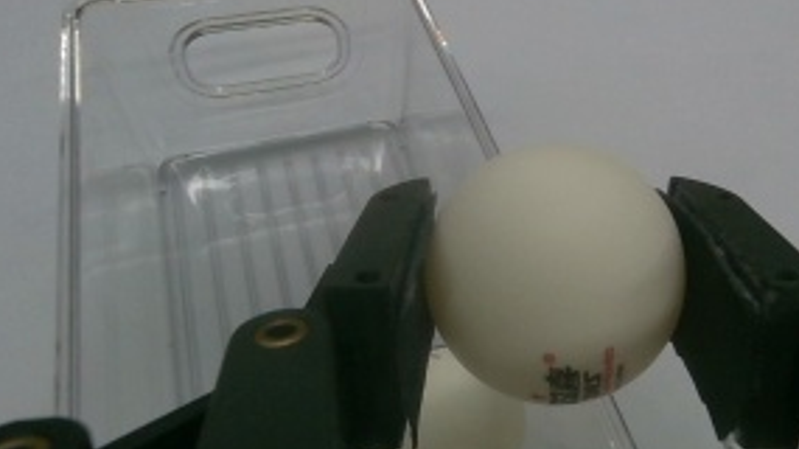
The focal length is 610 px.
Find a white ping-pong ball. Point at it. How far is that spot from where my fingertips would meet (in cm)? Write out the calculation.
Where the fingertips would meet: at (543, 231), depth ≈ 11.4 cm
White ping-pong ball: at (553, 262), depth ≈ 6.6 cm
Forward = object depth − fingertip depth = 6.6 − 11.4 = -4.8 cm
Right of the fingertips ≈ -0.3 cm
Down from the fingertips ≈ 0.0 cm
Straight-line distance = √(forward² + right² + down²) = √((-4.8)² + (-0.3)² + 0.0²) = 4.8 cm
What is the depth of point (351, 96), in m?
0.24
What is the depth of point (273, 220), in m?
0.22
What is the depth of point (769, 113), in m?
0.29
